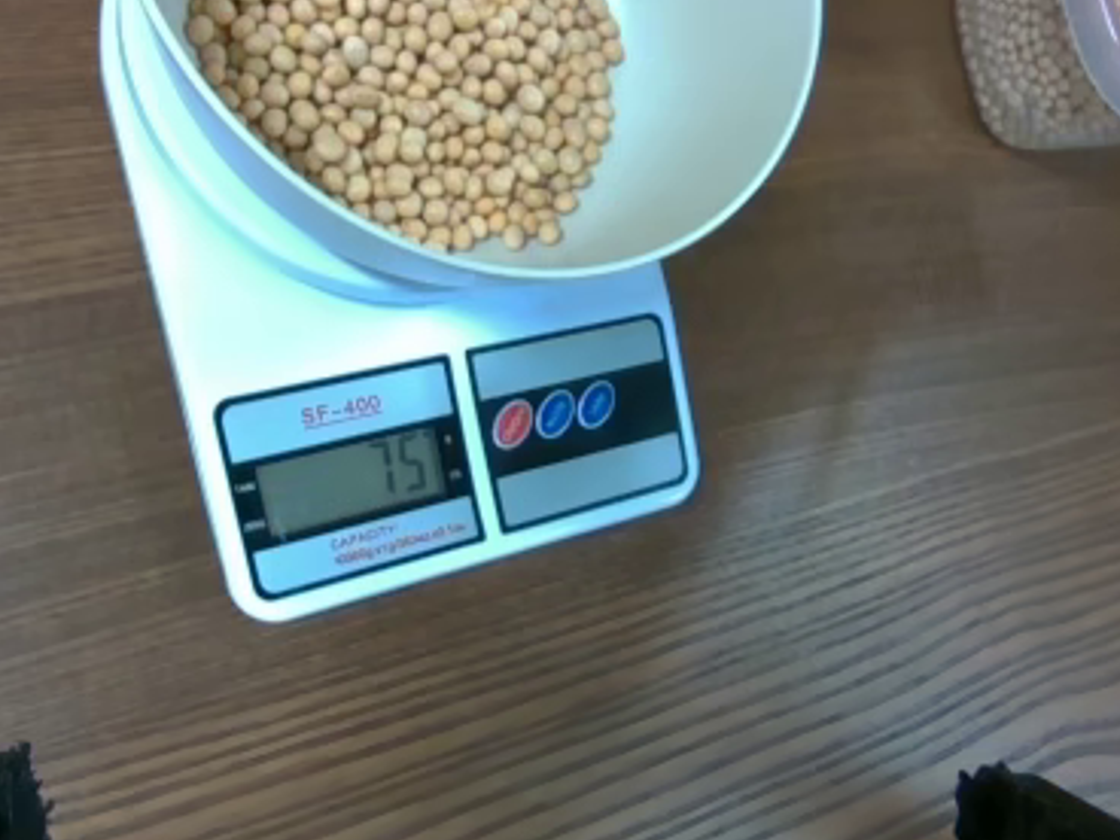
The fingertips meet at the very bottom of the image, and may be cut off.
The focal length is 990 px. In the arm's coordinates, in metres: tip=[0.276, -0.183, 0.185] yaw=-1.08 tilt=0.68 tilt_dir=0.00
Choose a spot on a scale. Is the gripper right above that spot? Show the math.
Scale: at (439, 427)
Spot straight below the gripper: (267, 667)
Offset right in the image: about 0.043 m
Offset up in the image: about 0.069 m
Image right, in the arm's axes = (cos(yaw), sin(yaw)) = (cos(-1.08), sin(-1.08)) = (0.471, -0.882)
Image up, in the arm's axes = (-sin(yaw), cos(yaw)) = (0.882, 0.471)
Move = offset right * image right + offset up * image up = 0.043 * (0.471, -0.882) + 0.069 * (0.882, 0.471) = (0.081, -0.005) m
Goal = tip + move = (0.276, -0.183) + (0.081, -0.005) = (0.357, -0.188) m
Distance to move = sqrt(0.081^2 + (-0.005)^2) = 0.081 m
Lined up (within 0.02 m)? 0.081 >= 0.02, so no
